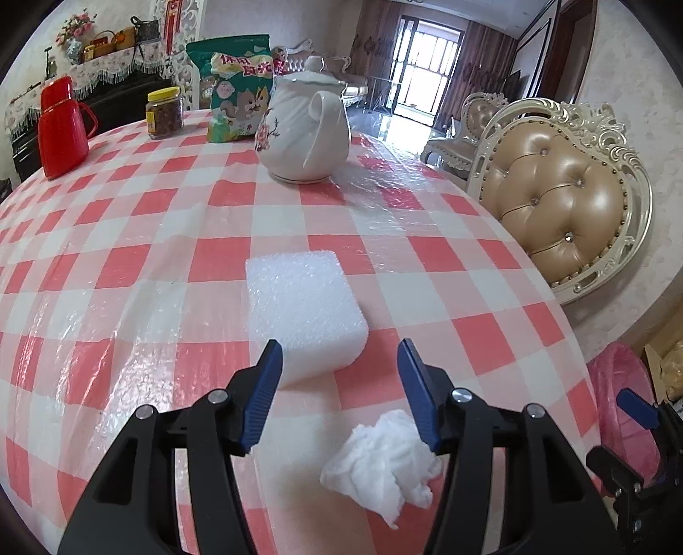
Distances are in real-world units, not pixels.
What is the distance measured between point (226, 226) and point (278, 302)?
158 mm

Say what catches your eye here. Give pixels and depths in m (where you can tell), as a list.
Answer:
- white teapot [305, 127]: 0.253 m
- green snack bag [239, 94]: 0.339 m
- white foam block [305, 308]: 0.139 m
- yellow-lidded jar [164, 113]: 0.370 m
- ornate tan padded chair [563, 200]
- red-and-white checked tablecloth [127, 265]: 0.193 m

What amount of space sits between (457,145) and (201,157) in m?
2.170

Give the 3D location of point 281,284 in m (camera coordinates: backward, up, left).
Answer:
(-0.147, -0.002, 0.034)

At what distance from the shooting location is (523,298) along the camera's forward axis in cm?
25.8

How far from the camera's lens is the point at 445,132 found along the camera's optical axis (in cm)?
411.4

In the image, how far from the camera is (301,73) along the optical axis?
0.244 meters

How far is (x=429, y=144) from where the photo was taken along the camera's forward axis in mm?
1904

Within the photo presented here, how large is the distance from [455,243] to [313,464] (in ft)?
0.919

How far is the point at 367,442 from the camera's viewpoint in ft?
0.392

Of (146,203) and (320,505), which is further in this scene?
(146,203)

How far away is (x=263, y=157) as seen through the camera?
0.296 meters

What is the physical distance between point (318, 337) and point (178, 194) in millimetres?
282

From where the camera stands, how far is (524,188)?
1.596ft

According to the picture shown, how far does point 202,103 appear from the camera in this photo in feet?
5.410

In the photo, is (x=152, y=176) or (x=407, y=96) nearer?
(x=152, y=176)

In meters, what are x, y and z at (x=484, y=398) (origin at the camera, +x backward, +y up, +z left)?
(-0.170, -0.093, -0.113)

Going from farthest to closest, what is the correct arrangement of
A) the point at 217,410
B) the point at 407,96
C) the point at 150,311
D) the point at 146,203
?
the point at 407,96
the point at 146,203
the point at 150,311
the point at 217,410
